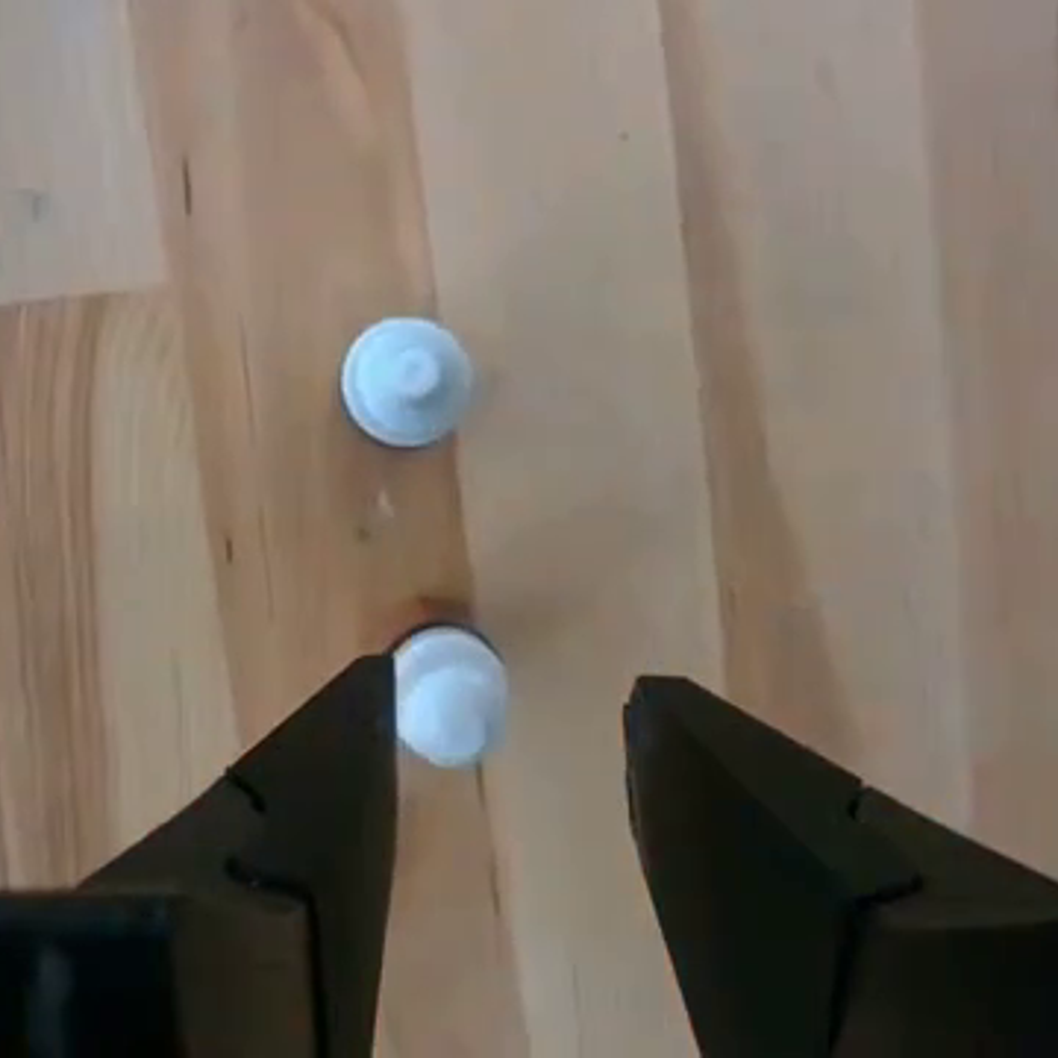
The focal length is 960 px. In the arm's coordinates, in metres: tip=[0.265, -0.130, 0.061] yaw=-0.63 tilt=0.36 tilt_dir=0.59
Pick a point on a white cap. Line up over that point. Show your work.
White cap: pixel (407, 380)
Going straight down, the gripper lands at: (502, 686)
Gap right in the image ≈ -0.013 m
Gap up in the image ≈ 0.038 m
Image right, in the arm's axes = (cos(yaw), sin(yaw)) = (cos(-0.63), sin(-0.63)) = (0.808, -0.589)
Image up, in the arm's axes = (-sin(yaw), cos(yaw)) = (0.589, 0.808)
Move = gap right · image right + gap up · image up = -0.013 · (0.808, -0.589) + 0.038 · (0.589, 0.808) = (0.012, 0.038) m
New position = tip + move = (0.265, -0.130) + (0.012, 0.038) = (0.277, -0.092) m
Distance to move = √(0.012² + 0.038²) = 0.040 m
Lined up before moving (within 0.02 m)? 0.040 ≥ 0.02, so no
